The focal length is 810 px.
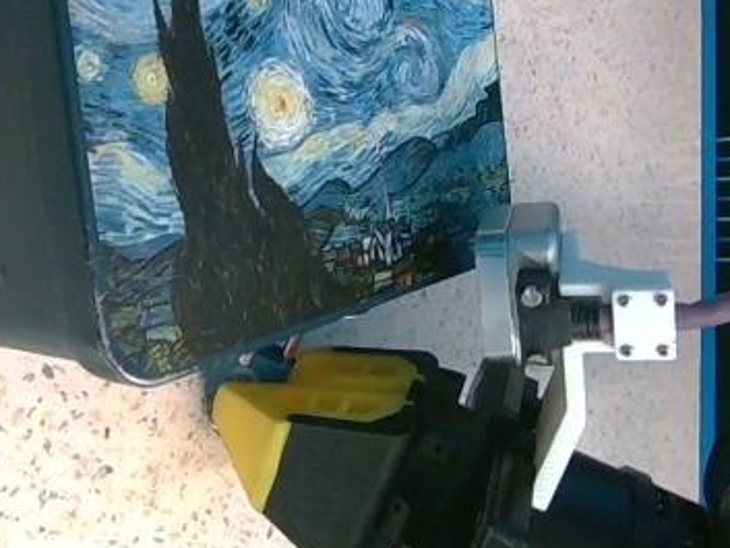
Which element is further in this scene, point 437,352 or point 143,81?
point 437,352

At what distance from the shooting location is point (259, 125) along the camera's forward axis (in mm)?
202

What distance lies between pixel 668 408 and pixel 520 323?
0.450 meters

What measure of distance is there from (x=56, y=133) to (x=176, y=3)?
43 millimetres

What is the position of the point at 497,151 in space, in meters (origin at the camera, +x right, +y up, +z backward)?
(0.048, 0.044, -0.290)

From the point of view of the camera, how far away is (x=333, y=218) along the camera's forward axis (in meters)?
0.224

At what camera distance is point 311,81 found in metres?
0.216

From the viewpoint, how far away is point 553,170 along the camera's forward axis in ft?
1.582

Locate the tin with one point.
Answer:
(276, 89)

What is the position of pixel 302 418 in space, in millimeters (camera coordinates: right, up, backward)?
(-19, -43, -250)

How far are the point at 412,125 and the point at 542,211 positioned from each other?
48 millimetres

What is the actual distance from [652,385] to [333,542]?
1.337 feet

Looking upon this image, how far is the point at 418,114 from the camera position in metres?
0.253

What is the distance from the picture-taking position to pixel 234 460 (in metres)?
0.267

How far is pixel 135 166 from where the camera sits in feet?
0.573

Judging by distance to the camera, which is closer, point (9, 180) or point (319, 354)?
point (9, 180)

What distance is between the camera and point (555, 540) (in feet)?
0.800

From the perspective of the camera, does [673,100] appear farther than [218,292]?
Yes
